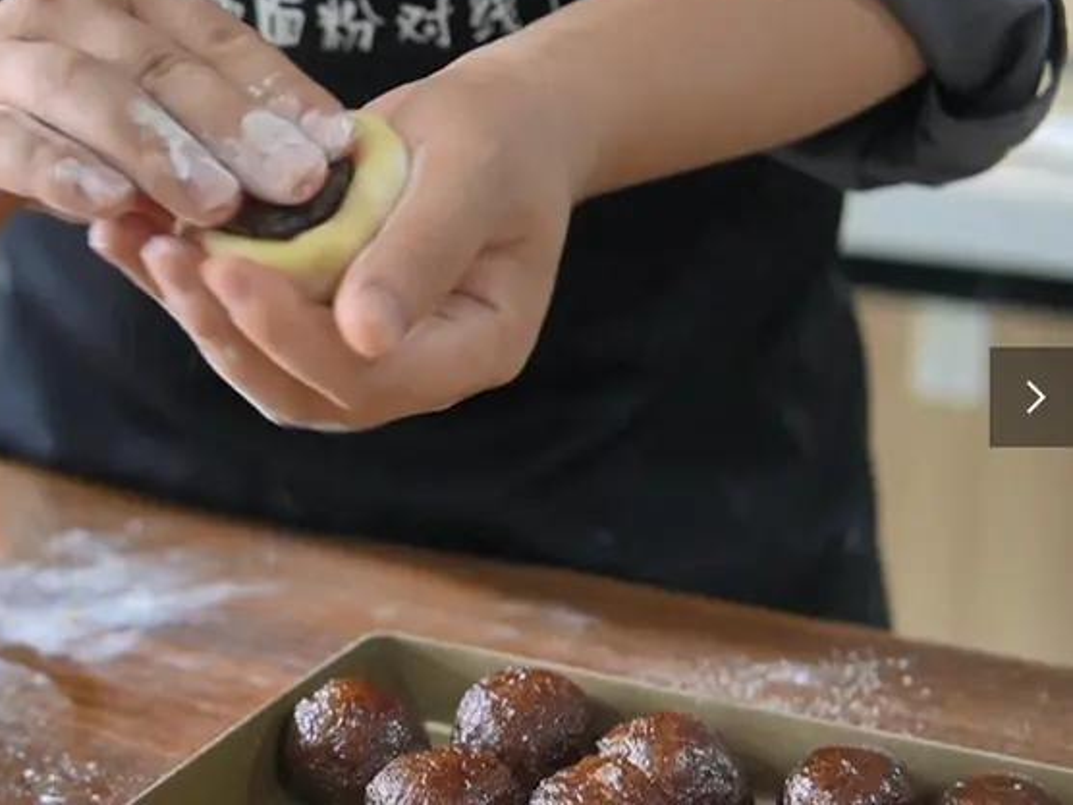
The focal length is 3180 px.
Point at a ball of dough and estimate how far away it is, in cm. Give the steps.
Pixel: (338, 222)
Opposite edges: (259, 263), (408, 153)
Span in pixels = sqrt((408 - 259)^2 + (263 - 153)^2) = 185 px
Physical span ≈ 5.6 cm
Distance = focal length * physical span / span in pixels = 3180 * 5.6 / 185 = 96.3 cm
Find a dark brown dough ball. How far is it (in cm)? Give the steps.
Pixel: (525, 721)
Opposite edges: (458, 709), (589, 732)
Span in pixels = sqrt((589 - 458)^2 + (732 - 709)^2) = 133 px
Physical span ≈ 4.2 cm
Distance = focal length * physical span / span in pixels = 3180 * 4.2 / 133 = 100.4 cm
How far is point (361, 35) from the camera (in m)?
1.20
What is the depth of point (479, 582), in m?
1.19
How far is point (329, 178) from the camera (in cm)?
96.9
